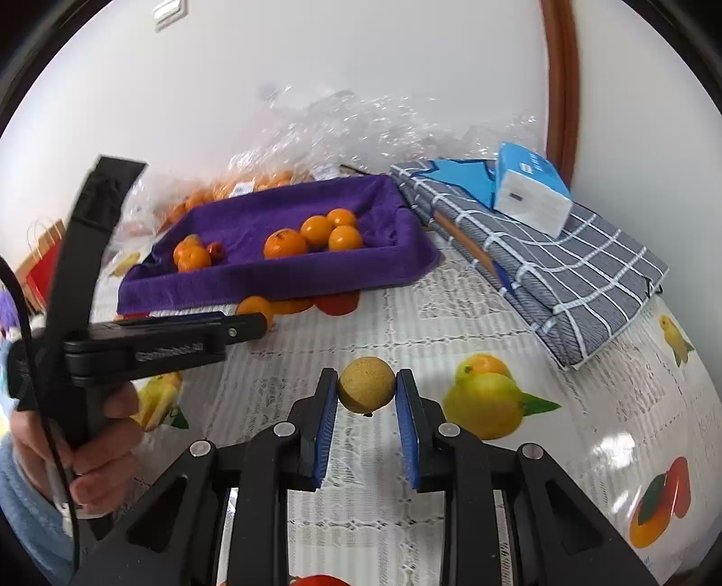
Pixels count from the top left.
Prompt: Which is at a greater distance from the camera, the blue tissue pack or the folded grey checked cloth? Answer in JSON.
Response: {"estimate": "blue tissue pack"}

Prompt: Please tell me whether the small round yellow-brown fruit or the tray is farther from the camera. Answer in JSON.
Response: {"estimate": "tray"}

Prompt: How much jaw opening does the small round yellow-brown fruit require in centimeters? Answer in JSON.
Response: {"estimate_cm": 2.5}

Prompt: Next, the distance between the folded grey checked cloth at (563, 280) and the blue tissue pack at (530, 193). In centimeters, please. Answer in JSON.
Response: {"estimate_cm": 11.1}

